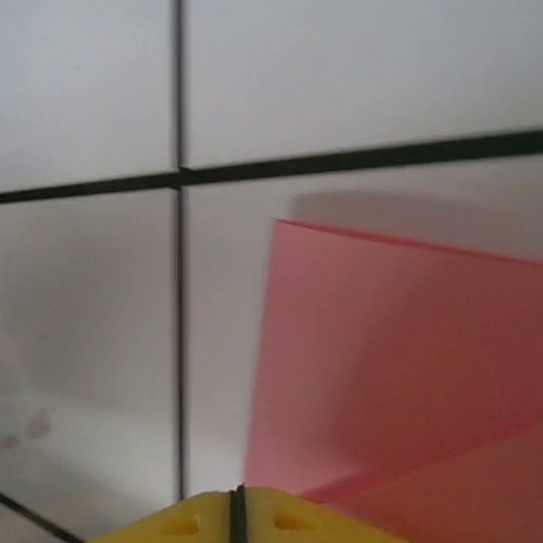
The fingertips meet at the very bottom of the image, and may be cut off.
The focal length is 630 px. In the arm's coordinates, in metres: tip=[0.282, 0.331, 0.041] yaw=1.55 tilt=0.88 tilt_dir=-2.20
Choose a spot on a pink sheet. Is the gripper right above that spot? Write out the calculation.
Pink sheet: at (530, 418)
Spot straight below the gripper: (346, 481)
Error right in the image ≈ 0.033 m
Error up in the image ≈ 0.016 m
Image right, in the arm's axes = (cos(yaw), sin(yaw)) = (cos(1.55), sin(1.55)) = (0.021, 1.000)
Image up, in the arm's axes = (-sin(yaw), cos(yaw)) = (-1.000, 0.021)
Move = error right × image right + error up × image up = 0.033 × (0.021, 1.000) + 0.016 × (-1.000, 0.021) = (-0.015, 0.033) m
New position = tip + move = (0.282, 0.331) + (-0.015, 0.033) = (0.267, 0.364) m
Length of the move = √((-0.015)² + 0.033²) = 0.036 m
Lined up (within 0.02 m)? 0.036 ≥ 0.02, so no
